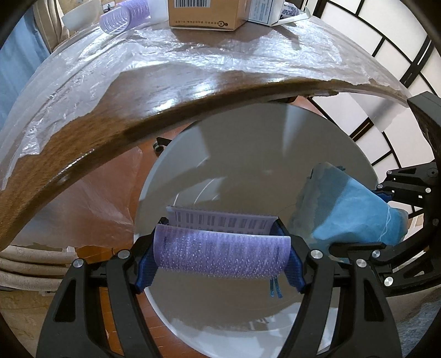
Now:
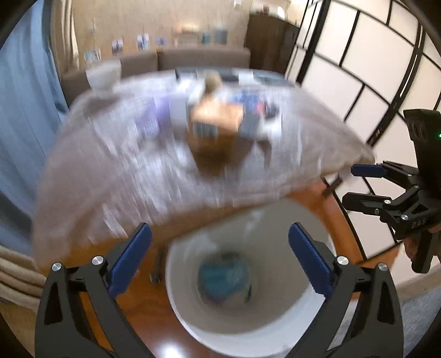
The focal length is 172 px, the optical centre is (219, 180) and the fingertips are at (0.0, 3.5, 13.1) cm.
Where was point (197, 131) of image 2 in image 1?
[179, 1]
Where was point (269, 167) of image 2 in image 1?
[299, 48]
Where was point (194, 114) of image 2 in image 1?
out of view
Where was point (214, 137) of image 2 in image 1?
[204, 1]
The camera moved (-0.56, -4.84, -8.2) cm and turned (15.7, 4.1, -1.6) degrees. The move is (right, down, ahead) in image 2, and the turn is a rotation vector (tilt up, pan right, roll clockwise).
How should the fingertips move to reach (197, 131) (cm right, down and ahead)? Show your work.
In image 1: (179, 1)
Lens distortion: too large to triangulate
Estimated depth ≈ 17.2 cm
Right of the camera ≈ -2.3 cm
Down from the camera ≈ -5.1 cm
Offset = (right, down, depth) - fingertips = (-2.3, -5.1, 17.2) - (0.0, 3.5, 13.1) = (-2.3, -8.6, 4.1) cm
Would closing now pinch that exact spot? no
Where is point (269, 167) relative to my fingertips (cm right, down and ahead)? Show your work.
In image 1: (299, 48)
Lens distortion: too large to triangulate
Estimated depth ≈ 18.6 cm
Right of the camera ≈ 5.6 cm
Down from the camera ≈ -1.4 cm
Offset = (right, down, depth) - fingertips = (5.6, -1.4, 18.6) - (0.0, 3.5, 13.1) = (5.6, -4.9, 5.5) cm
Would closing now pinch that exact spot? no
